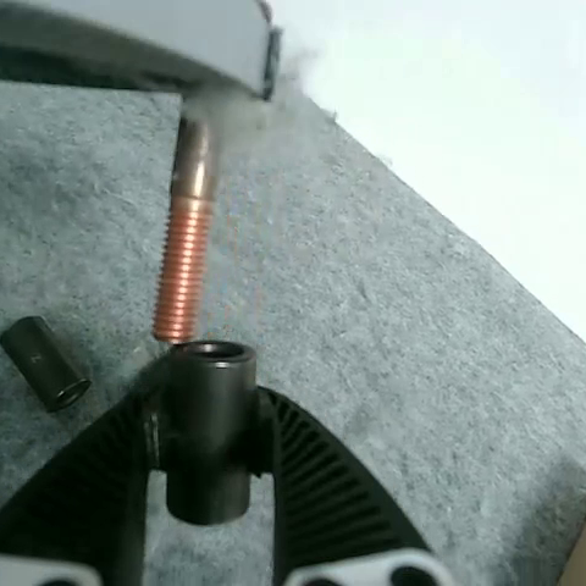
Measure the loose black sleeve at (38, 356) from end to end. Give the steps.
Actual size ≈ 3.7 cm
Endpoints: (13, 322), (74, 402)
Apparent size = √((74 - 13)² + (402 - 322)²) = 101 px
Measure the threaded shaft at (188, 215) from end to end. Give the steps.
Actual size ≈ 4.6 cm
Endpoints: (173, 342), (201, 120)
Apparent size = √((201 - 173)² + (342 - 120)²) = 224 px
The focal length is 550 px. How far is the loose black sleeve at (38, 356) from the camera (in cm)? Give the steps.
Depth = focal length · actual size / apparent size = 550 · 3.7 / 101 = 20.1 cm
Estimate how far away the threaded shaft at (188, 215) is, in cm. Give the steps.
Depth = focal length · actual size / apparent size = 550 · 4.6 / 224 = 11.3 cm
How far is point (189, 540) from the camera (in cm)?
19.5
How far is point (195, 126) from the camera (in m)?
0.112
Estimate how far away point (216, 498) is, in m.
0.114
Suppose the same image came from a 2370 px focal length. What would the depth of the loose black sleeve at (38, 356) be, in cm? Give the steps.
Depth = focal length · actual size / apparent size = 2370 · 3.7 / 101 = 86.8 cm
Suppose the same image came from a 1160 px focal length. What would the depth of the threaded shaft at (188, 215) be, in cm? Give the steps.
Depth = focal length · actual size / apparent size = 1160 · 4.6 / 224 = 23.8 cm
